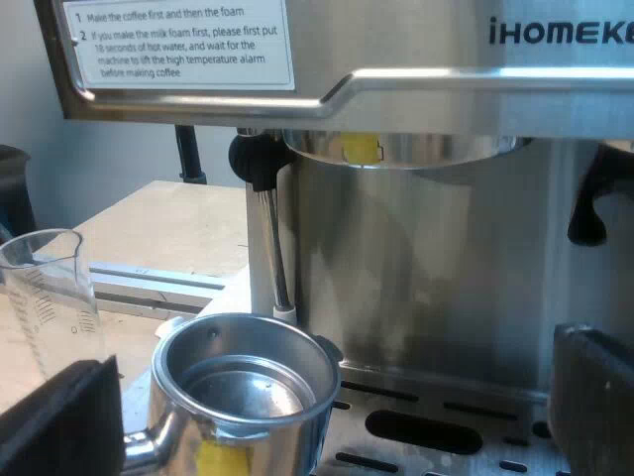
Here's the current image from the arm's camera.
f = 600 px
The spot at (x=6, y=304) or the drip tray at pixel (x=436, y=425): which one is farther away from the camera?
the spot at (x=6, y=304)
Work out how far the steam wand at pixel (x=269, y=228) is from the drip tray at pixel (x=436, y=425). Measure in centimetres. No need to be exact.
13 centimetres
The steam wand at pixel (x=269, y=228) is how far from the camera in centimetres? No need to be exact.
31 centimetres
Estimate the camera's range to the spot at (x=204, y=303). Measure in centimetres. No need to be exact.
48 centimetres
